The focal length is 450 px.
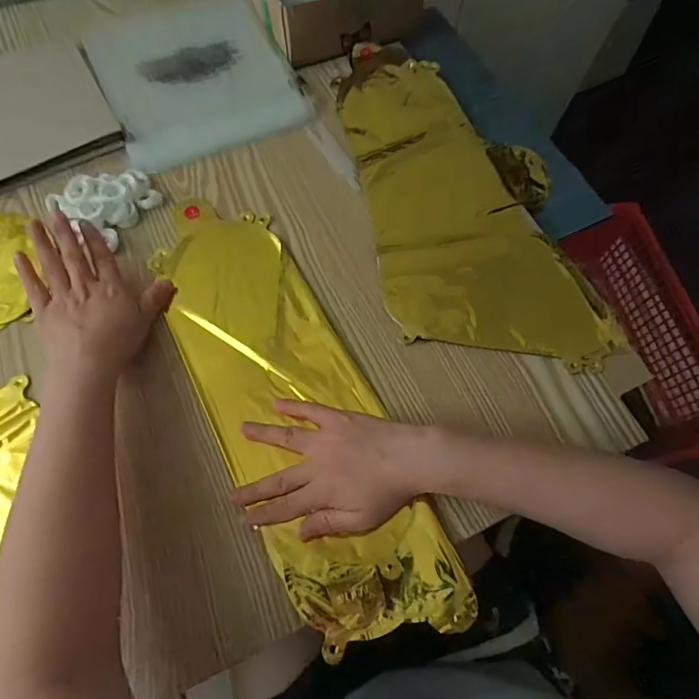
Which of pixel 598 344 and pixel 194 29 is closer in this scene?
pixel 598 344

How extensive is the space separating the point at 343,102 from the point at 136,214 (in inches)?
10.91

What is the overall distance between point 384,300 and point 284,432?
160 millimetres

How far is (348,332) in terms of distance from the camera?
42.0 centimetres

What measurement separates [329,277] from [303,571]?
0.857ft

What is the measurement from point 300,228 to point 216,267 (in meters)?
0.095

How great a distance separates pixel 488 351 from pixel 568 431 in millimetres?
98

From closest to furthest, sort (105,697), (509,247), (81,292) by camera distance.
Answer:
1. (105,697)
2. (81,292)
3. (509,247)

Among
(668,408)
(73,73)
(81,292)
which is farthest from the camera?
(668,408)

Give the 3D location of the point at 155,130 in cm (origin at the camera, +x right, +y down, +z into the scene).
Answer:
(-24.4, -27.5, 56.2)

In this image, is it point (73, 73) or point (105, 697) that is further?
point (73, 73)

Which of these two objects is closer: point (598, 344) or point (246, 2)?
point (598, 344)

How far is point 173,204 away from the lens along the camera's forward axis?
18.46 inches

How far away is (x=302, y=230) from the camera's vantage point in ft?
1.524

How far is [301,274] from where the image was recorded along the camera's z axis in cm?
44.0

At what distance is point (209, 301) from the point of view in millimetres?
431

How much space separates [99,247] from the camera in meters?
0.405

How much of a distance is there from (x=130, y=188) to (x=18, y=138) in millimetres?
205

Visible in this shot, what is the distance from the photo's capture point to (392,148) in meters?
0.504

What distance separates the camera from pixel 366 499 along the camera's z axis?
33.3 centimetres

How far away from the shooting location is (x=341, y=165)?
1.635 ft

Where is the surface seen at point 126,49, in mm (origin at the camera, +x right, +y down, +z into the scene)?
(-273, -369, 549)

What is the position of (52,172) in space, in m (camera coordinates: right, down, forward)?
(-0.317, -0.188, 0.477)
